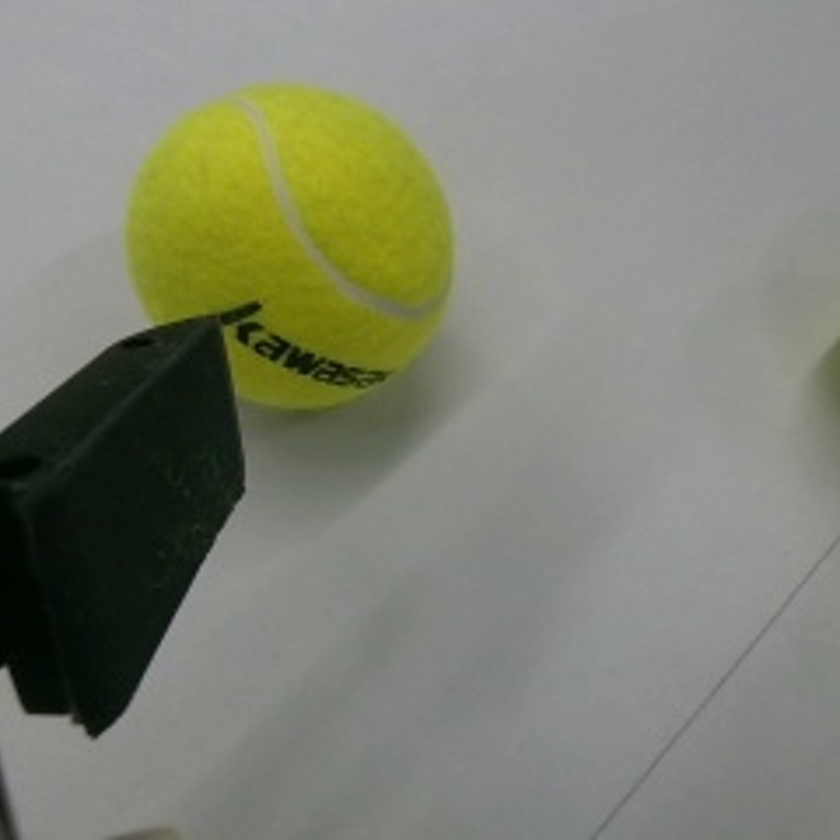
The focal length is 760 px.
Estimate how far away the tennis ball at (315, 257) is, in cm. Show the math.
Actual size ≈ 6.1 cm
Edges: (169, 129), (419, 349)
Size in pixels = √((419 - 169)² + (349 - 129)²) = 333 px
Depth = focal length · actual size / size in pixels = 760 · 6.1 / 333 = 13.9 cm
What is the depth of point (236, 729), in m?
0.148
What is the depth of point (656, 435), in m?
0.189
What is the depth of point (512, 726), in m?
0.153
